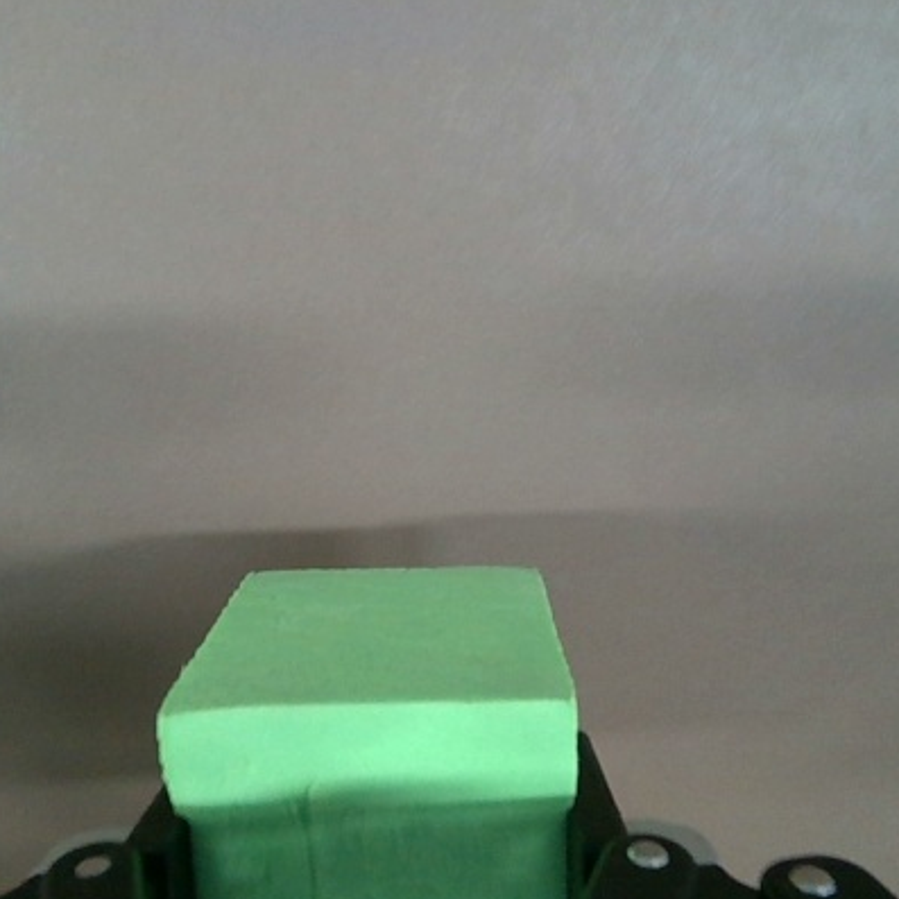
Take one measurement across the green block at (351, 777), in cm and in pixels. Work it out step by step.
Physical size ≈ 5.7 cm
Edge pixels: (166, 777), (574, 777)
Size in pixels = 574 - 166 = 408 px
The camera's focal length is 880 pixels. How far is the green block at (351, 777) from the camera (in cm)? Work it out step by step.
Distance from the camera = focal length * physical size / size in pixels = 880 * 5.7 / 408 = 12.3 cm
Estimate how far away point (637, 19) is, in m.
0.214
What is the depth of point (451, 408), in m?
0.232
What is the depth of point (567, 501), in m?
0.241
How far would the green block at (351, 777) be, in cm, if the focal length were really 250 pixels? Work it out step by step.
Distance from the camera = focal length * physical size / size in pixels = 250 * 5.7 / 408 = 3.5 cm
